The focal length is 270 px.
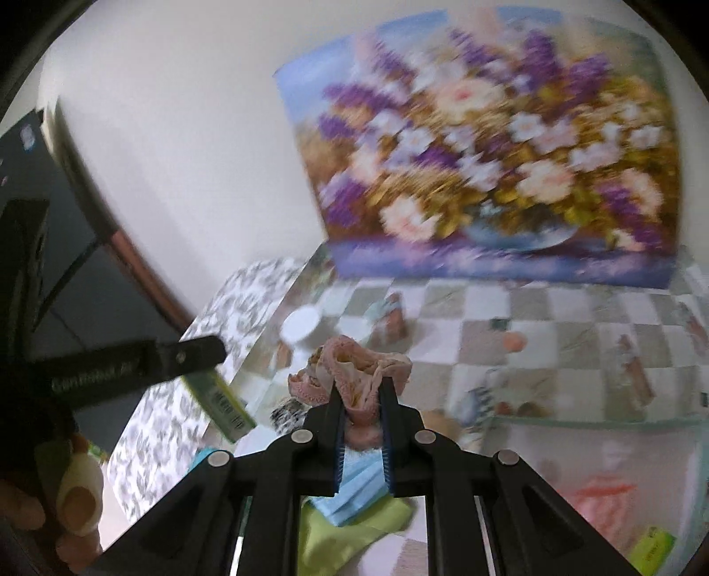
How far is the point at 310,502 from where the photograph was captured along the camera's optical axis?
0.206m

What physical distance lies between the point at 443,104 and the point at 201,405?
382mm

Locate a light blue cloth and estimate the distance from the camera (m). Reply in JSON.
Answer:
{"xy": [350, 492], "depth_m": 0.202}

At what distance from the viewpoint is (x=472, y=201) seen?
0.314 m

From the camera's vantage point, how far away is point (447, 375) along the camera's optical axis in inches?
11.45

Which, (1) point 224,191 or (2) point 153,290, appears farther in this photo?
(2) point 153,290

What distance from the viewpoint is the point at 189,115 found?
1.404 feet

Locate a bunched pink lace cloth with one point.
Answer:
(355, 372)

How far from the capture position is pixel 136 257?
1041 mm

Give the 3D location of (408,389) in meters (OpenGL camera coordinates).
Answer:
(0.056, -0.087, -0.298)

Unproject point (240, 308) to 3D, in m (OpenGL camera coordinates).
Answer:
(-0.258, 0.009, -0.553)

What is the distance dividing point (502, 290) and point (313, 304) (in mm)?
306

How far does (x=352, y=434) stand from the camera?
10.3 cm

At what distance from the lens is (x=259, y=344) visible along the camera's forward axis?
413mm

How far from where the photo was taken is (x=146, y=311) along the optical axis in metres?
1.122

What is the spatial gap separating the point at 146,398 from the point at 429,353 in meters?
0.605

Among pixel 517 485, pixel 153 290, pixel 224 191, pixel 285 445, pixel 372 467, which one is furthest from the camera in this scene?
pixel 153 290

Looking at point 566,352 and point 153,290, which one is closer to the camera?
point 566,352

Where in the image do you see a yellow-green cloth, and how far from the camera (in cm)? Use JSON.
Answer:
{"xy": [355, 527], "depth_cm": 18.7}

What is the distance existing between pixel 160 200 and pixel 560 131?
3.496 ft
